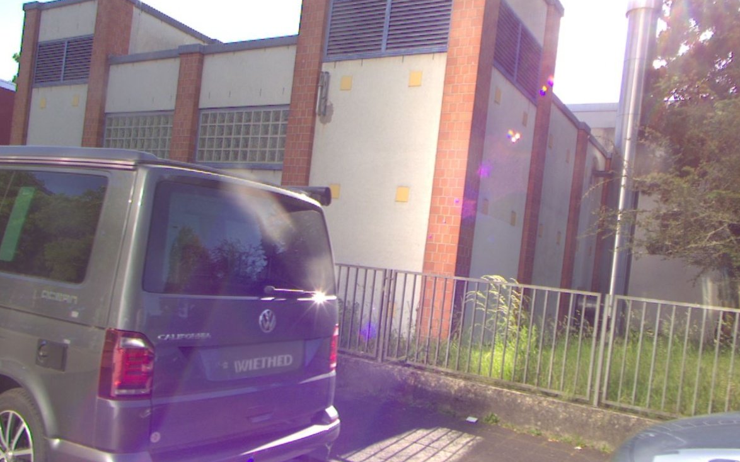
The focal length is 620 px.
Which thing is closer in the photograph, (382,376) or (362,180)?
(382,376)

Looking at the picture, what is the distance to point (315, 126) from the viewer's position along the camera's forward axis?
10.0m

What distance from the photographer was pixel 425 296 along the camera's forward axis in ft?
28.0

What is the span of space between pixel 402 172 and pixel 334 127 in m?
1.46

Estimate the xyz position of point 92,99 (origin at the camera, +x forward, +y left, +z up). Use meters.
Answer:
(13.15, 5.63, 2.54)

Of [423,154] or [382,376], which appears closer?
[382,376]

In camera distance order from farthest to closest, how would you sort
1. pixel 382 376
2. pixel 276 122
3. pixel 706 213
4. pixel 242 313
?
pixel 276 122
pixel 706 213
pixel 382 376
pixel 242 313

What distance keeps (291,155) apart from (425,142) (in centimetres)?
236

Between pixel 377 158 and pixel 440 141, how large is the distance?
44.0 inches

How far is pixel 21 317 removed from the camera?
326 centimetres

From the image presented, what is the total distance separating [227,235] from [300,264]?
22.4 inches

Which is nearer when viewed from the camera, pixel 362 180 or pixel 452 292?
pixel 452 292

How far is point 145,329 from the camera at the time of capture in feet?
9.70

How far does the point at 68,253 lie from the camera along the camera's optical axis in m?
3.20

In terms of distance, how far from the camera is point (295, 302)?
372 cm

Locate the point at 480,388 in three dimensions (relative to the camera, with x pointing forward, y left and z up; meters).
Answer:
(6.35, -1.16, -1.59)

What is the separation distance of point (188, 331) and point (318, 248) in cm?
113

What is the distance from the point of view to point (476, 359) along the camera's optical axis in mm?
6784

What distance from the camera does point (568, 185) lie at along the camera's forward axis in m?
12.9

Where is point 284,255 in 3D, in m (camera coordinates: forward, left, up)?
(3.71, 0.50, -0.14)

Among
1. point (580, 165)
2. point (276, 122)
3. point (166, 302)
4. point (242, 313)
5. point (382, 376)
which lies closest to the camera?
point (166, 302)

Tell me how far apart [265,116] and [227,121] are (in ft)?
2.86

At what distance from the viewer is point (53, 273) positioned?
3041mm
